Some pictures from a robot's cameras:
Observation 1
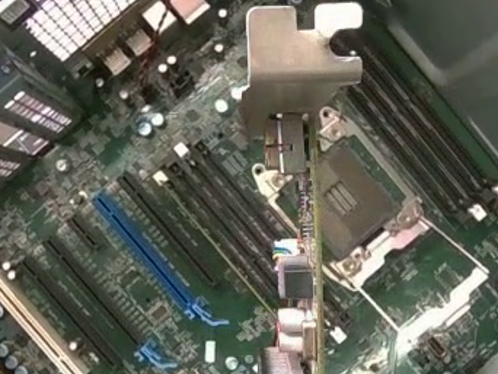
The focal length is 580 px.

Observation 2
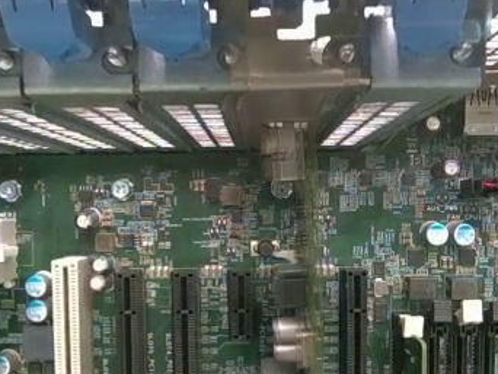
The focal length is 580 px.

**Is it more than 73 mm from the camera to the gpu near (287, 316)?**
Yes.

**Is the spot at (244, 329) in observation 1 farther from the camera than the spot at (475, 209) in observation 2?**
Yes.

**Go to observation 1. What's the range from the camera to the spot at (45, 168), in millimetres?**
364 mm.

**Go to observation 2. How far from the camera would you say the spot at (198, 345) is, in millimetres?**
208 mm.

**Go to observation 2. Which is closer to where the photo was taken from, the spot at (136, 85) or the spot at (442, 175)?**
The spot at (136, 85).

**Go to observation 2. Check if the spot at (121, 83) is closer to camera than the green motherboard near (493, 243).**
Yes.

